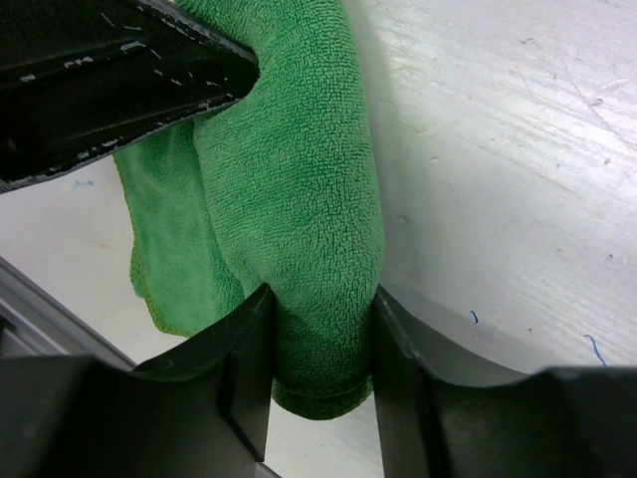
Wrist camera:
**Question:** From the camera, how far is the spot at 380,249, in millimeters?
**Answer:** 128 mm

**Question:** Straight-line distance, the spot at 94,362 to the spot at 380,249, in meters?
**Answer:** 0.101 m

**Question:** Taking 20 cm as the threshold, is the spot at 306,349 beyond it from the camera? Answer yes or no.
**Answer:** No

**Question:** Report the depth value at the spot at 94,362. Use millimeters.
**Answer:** 36 mm

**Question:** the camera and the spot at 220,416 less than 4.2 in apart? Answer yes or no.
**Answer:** Yes

